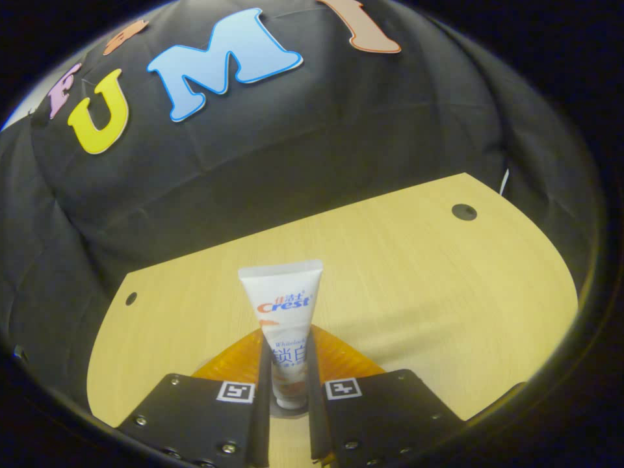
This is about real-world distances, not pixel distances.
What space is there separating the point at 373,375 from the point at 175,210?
1.899 feet

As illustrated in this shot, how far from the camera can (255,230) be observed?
0.522m

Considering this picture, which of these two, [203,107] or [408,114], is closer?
[203,107]

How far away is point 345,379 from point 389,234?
1.055ft

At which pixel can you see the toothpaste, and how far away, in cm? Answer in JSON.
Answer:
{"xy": [285, 324], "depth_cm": 10.5}

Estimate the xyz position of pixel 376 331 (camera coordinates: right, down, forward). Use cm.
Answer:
(8.5, 13.7, 22.6)

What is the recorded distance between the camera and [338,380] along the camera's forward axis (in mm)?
72

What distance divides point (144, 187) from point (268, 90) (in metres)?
0.433

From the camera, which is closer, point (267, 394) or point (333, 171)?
point (267, 394)

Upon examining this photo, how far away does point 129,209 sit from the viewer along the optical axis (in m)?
0.452

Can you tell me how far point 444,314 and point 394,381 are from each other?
20.5 cm

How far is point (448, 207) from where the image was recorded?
36.9 cm

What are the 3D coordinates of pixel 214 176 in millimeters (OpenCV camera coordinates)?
(-225, -156, 433)

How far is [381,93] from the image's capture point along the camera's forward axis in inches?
14.34

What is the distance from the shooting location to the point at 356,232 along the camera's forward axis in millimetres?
393

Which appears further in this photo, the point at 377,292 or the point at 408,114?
the point at 408,114

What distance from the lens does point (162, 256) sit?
54.6 cm

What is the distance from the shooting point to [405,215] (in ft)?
1.275
